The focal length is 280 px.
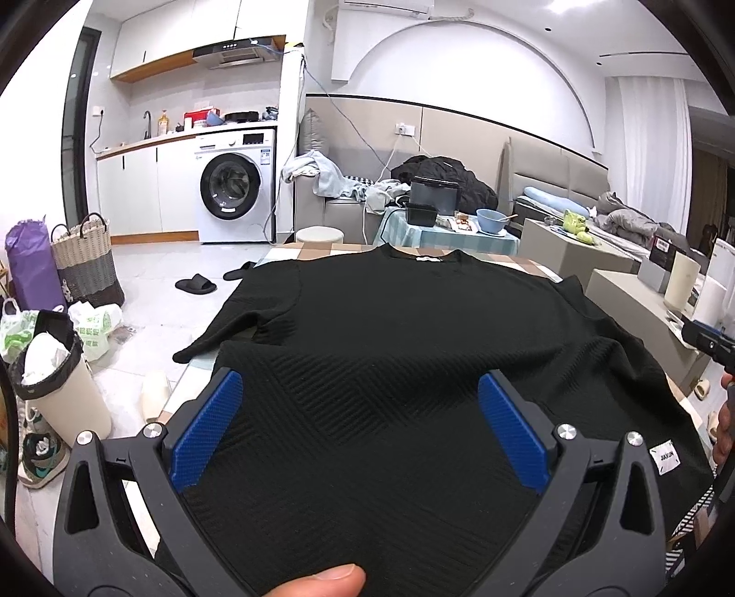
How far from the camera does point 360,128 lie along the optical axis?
7.967 feet

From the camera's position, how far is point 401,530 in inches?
6.48

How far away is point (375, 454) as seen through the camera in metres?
0.233

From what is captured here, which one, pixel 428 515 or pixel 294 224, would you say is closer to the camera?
pixel 428 515

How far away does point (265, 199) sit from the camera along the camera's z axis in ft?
7.094

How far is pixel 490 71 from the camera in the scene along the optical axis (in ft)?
7.135

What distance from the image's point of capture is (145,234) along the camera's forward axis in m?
2.214

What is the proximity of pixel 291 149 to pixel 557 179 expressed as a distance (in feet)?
9.601

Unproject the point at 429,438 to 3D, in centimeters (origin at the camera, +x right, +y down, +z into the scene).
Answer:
(7.1, 14.9, 25.0)

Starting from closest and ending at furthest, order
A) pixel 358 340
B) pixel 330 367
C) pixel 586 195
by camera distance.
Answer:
pixel 330 367, pixel 358 340, pixel 586 195

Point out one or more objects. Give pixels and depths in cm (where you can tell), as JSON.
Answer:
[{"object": "bin", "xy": [60, 381]}, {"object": "checked table", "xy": [528, 263], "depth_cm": 83.3}, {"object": "white label", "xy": [665, 457]}, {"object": "blue bowl", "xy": [492, 221], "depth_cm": 148.0}, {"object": "basket", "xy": [85, 262]}]

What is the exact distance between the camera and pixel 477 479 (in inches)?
8.04

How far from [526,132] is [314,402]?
352.1cm

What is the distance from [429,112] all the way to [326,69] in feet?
3.720

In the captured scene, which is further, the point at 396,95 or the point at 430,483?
the point at 396,95

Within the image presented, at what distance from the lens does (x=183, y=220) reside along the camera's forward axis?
86.69 inches

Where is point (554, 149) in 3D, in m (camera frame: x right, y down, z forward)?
(2.287, -1.647, 2.427)

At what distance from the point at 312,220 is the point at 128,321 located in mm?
1442
